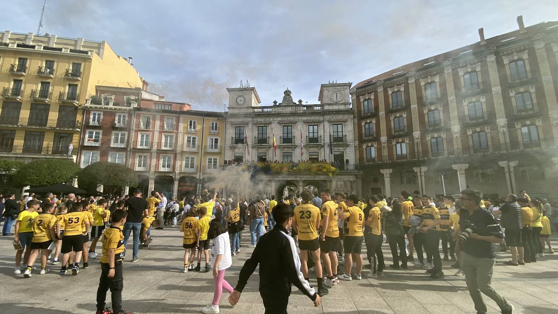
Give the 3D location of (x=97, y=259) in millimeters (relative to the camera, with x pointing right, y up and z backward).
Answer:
(-5277, -2972, -7102)

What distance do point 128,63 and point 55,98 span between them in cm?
1423

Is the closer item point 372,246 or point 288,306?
point 288,306

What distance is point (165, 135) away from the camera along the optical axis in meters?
32.6

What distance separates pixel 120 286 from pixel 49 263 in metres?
4.95

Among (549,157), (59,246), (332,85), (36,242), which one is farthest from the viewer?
(332,85)

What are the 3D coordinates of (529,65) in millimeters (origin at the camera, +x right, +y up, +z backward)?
(22825, 8330, -22297)

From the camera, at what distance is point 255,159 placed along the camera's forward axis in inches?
1244

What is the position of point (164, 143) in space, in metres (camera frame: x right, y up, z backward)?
(-15.13, 1.83, -32.38)

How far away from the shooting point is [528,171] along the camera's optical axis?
2161 cm

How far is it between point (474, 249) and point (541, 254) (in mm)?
6858

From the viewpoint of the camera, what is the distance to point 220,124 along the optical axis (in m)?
34.2

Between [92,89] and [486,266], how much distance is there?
41129 millimetres

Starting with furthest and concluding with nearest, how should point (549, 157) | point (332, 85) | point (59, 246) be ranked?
point (332, 85) → point (549, 157) → point (59, 246)

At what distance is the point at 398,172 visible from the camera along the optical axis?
2784 centimetres

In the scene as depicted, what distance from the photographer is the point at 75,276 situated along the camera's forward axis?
552 centimetres

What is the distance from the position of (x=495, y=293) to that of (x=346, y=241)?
2621 mm

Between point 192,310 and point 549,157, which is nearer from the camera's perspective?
point 192,310

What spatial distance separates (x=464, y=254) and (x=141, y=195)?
26.0 feet

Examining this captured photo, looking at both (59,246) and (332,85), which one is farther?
(332,85)

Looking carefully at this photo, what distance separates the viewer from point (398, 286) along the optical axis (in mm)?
5102

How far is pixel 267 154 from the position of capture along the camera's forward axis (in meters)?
31.6

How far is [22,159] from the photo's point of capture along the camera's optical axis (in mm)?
27766
